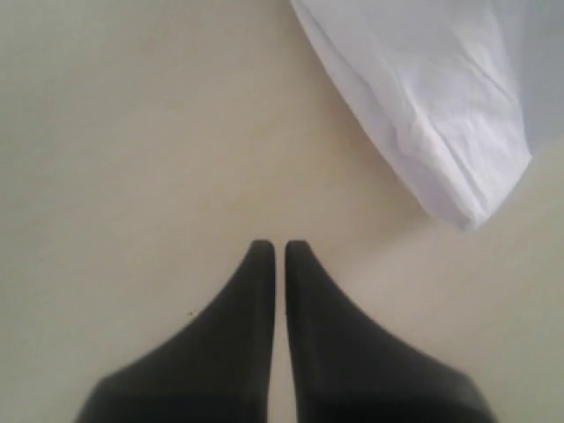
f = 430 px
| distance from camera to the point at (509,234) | 340 millimeters |
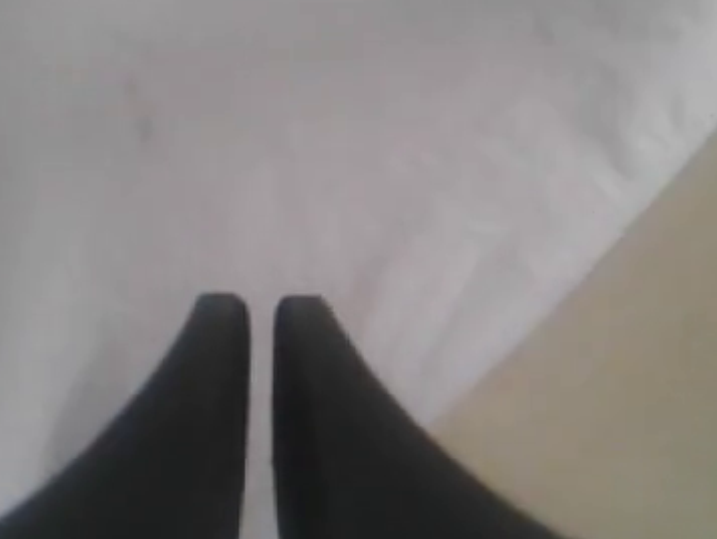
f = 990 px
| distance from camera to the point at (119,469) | 82 millimeters |
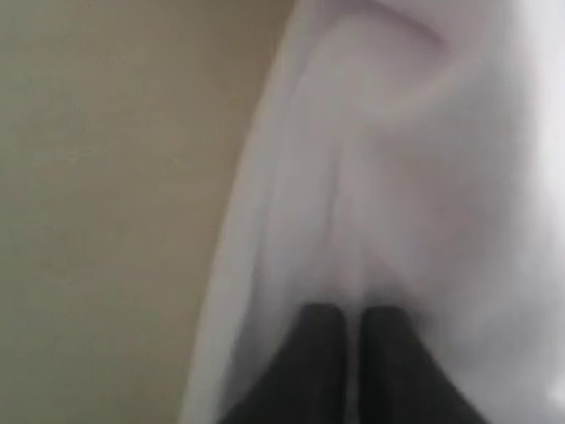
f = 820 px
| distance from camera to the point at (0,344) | 111 millimeters |
